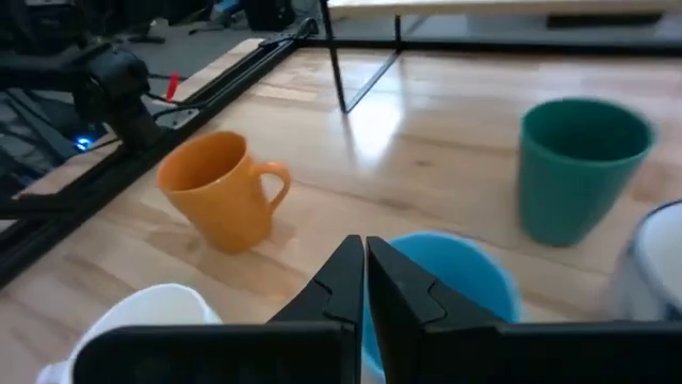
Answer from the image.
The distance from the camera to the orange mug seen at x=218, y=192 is 29.0 centimeters.
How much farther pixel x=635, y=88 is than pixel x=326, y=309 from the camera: 35.4 centimeters.
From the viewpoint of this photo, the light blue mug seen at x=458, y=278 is 21.2 centimeters away.
